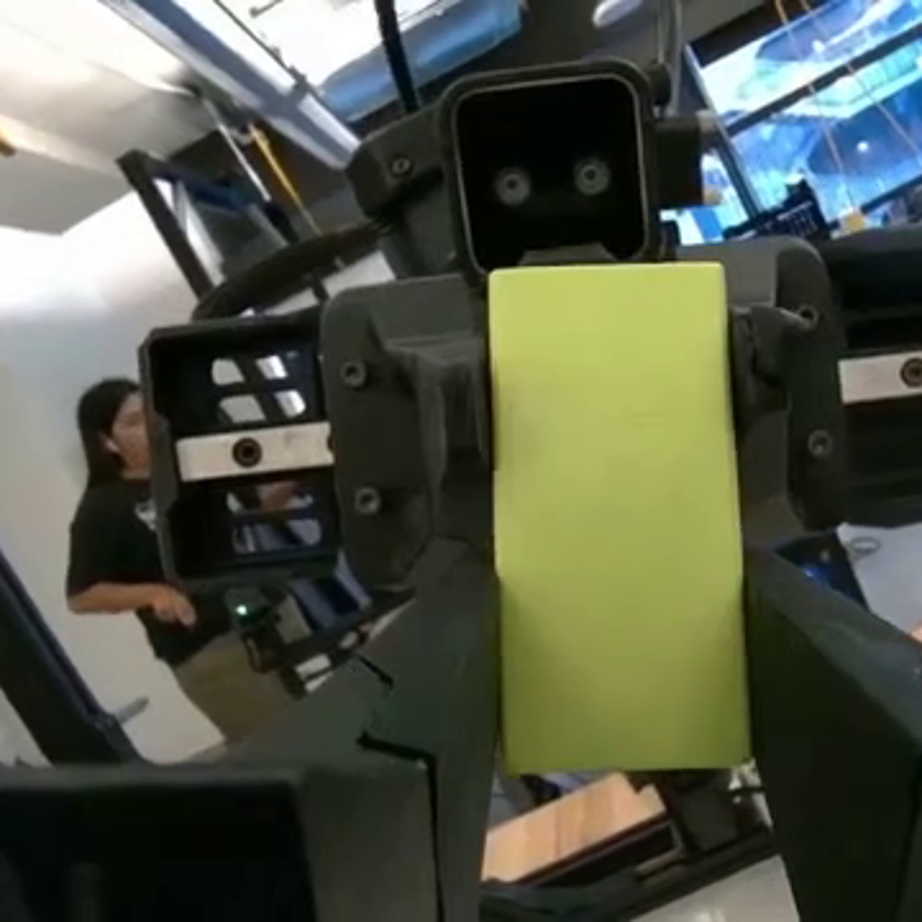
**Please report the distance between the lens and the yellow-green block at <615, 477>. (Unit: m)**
0.099 m

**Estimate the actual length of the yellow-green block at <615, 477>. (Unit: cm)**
5.9 cm

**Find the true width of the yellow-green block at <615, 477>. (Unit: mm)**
29 mm

